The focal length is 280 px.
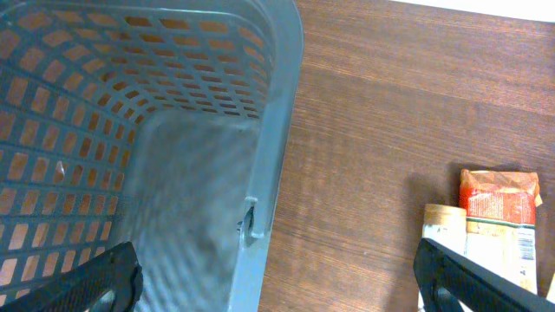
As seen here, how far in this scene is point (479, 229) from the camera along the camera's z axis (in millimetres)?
358

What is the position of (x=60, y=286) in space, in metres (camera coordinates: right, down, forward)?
(-0.051, 0.030, 0.065)

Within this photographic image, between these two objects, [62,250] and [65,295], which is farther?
[62,250]

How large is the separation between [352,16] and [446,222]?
14.02 inches

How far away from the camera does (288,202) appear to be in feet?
1.41

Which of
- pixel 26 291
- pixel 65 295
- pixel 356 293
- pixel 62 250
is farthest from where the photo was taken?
pixel 356 293

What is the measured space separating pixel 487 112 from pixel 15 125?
582 mm

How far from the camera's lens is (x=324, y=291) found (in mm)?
397

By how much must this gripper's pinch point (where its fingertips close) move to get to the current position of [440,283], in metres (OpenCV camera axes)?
(0.047, 0.002, -0.016)

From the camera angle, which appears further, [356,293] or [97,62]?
[356,293]

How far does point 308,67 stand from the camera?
1.536 feet

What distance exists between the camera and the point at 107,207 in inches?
15.52

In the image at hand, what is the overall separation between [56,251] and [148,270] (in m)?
0.11

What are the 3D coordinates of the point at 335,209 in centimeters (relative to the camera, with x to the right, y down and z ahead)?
(8.3, 7.8, 41.8)

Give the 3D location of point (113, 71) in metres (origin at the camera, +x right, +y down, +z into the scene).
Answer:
(-0.199, -0.102, 0.335)

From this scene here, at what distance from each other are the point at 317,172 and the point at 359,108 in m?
0.12

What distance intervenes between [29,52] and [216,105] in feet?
0.64

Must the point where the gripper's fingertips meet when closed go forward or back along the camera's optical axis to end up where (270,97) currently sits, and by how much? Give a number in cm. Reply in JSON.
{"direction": "forward", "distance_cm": 5.9}

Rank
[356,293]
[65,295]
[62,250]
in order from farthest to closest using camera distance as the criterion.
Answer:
[356,293], [62,250], [65,295]

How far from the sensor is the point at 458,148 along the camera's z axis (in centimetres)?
41.1

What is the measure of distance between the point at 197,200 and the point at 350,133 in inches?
9.92

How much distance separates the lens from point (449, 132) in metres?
0.42

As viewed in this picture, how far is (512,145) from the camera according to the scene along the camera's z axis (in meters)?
0.40

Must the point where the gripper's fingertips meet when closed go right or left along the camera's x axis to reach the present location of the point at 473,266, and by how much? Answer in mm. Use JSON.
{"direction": "right", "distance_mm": 52}

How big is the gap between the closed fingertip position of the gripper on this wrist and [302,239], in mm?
334

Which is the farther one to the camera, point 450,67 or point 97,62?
point 450,67

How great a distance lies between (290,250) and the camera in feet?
1.36
